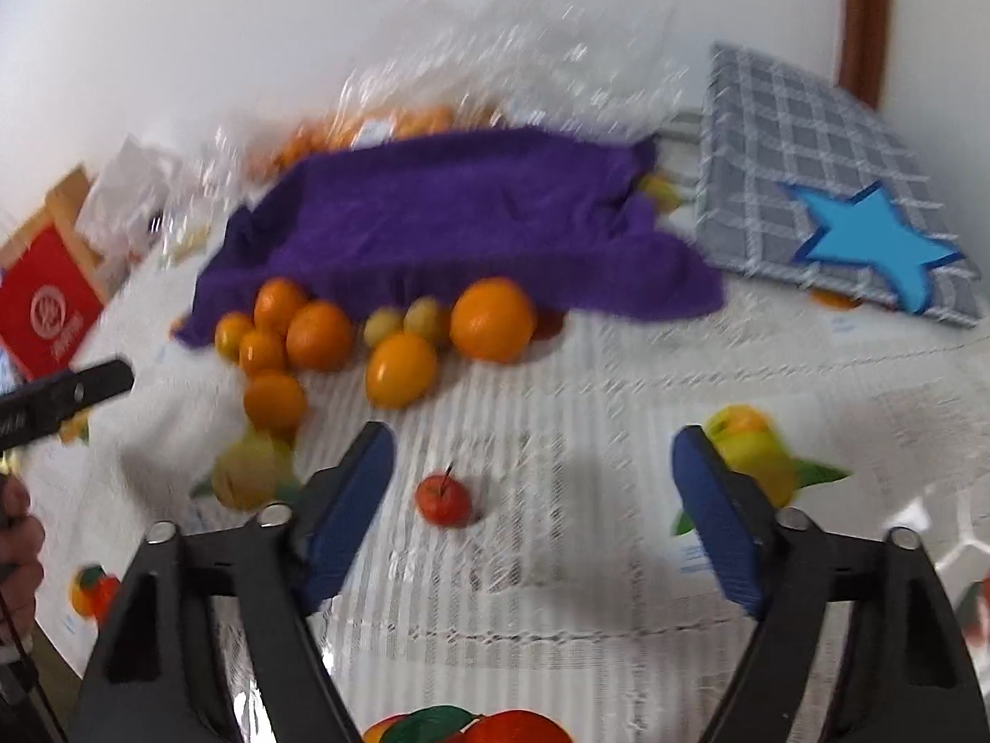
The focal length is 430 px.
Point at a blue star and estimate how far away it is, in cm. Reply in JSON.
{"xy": [864, 228], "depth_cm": 25.1}
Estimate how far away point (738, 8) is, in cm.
41.9
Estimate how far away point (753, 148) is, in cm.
32.0
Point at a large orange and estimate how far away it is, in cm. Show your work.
Location: (494, 314)
Endpoints: (451, 313), (535, 325)
Apparent size = √((535 − 451)² + (325 − 313)²) = 85 px
Physical size ≈ 4.3 cm
Depth = focal length × physical size ÷ apparent size = 430 × 4.3 ÷ 85 = 21.8 cm
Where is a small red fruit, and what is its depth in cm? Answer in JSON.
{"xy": [443, 500], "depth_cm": 15.3}
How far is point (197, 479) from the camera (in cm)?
17.6
